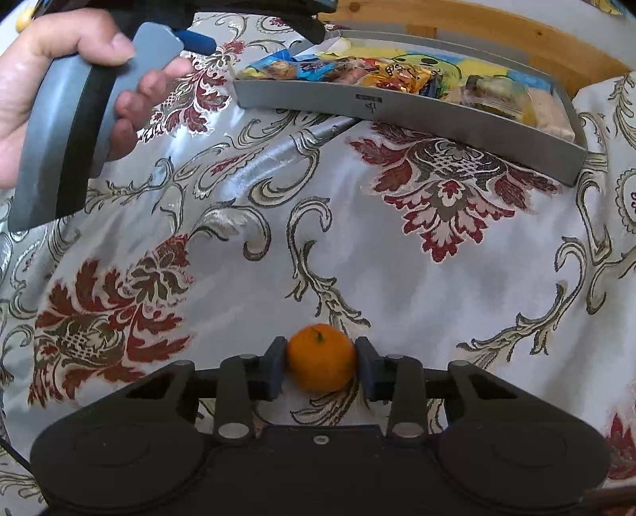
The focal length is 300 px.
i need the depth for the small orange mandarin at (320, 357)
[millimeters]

119 mm.

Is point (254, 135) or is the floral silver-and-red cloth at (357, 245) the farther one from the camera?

Point (254, 135).

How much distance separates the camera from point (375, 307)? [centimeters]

17.6 cm.

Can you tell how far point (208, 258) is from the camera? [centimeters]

21.5 cm.

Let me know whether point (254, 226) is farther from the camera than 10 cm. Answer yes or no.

Yes.

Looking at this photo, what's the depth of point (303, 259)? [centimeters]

20.6 cm.

